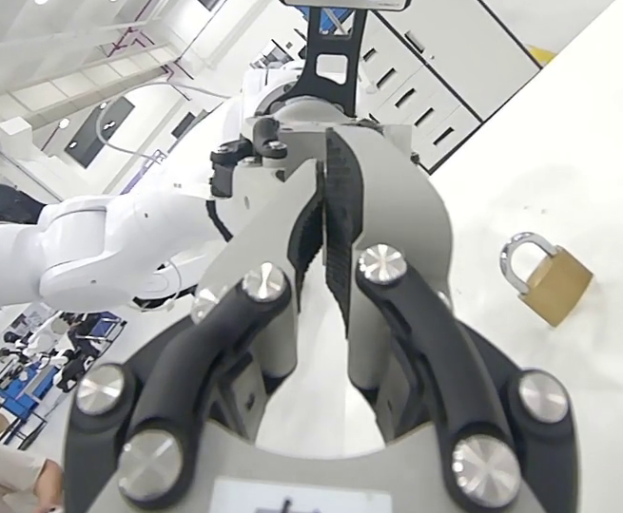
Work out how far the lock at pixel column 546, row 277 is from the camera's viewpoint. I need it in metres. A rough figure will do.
It's roughly 0.30 m from the lens.

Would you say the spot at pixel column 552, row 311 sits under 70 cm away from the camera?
Yes

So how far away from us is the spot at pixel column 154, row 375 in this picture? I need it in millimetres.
77 mm.

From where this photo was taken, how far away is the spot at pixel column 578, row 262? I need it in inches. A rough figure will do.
Close to 12 in.

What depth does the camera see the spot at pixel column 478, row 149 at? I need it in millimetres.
Around 541 mm.

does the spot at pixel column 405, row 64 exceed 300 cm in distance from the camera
No

